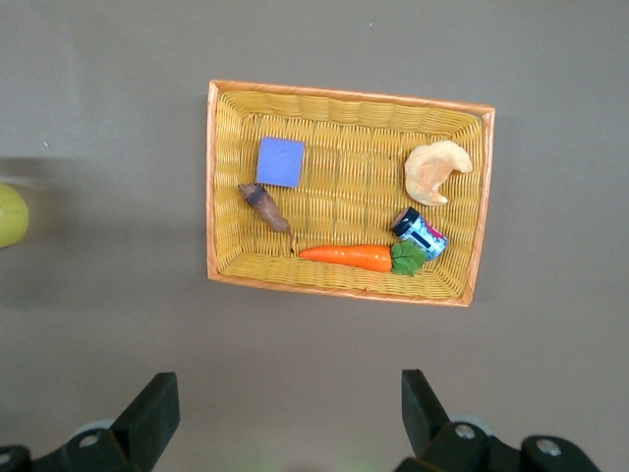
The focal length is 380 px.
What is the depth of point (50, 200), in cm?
61.2
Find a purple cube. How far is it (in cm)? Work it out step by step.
Location: (280, 157)
Opposite edges: (277, 184), (283, 139)
Size in pixels = √((283 − 277)² + (184 − 139)²) = 45 px
Physical size ≈ 6.2 cm
Depth = focal length × physical size ÷ size in pixels = 380 × 6.2 ÷ 45 = 52.4 cm
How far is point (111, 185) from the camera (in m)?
0.605
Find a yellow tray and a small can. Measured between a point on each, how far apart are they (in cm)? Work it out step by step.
Yellow tray: at (359, 137), depth ≈ 57.7 cm
Small can: at (409, 225), depth ≈ 55.5 cm
Difference in the image plane ≈ 15.2 cm
Depth difference = 57.7 − 55.5 = 2.2 cm
Total distance = √(difference in the image plane² + depth difference²) = √(15.2² + 2.2²) = 15.4 cm
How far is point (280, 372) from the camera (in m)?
0.641
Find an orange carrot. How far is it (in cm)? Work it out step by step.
Location: (366, 256)
Opposite edges: (304, 258), (391, 258)
Size in pixels = 391 − 304 = 87 px
Physical size ≈ 13.5 cm
Depth = focal length × physical size ÷ size in pixels = 380 × 13.5 ÷ 87 = 59.0 cm
